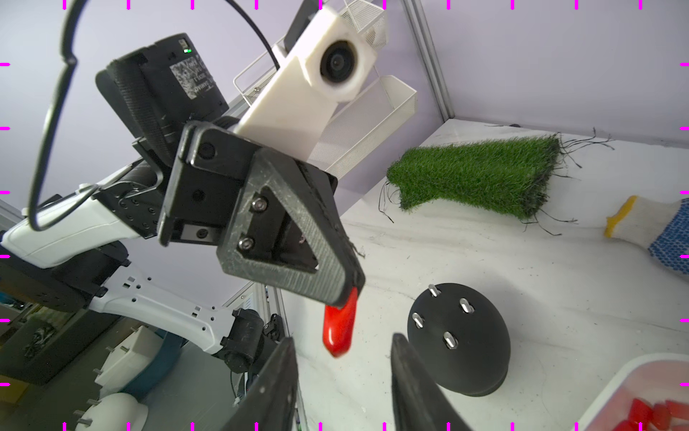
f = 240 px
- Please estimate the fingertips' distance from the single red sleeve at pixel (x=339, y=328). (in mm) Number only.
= 12
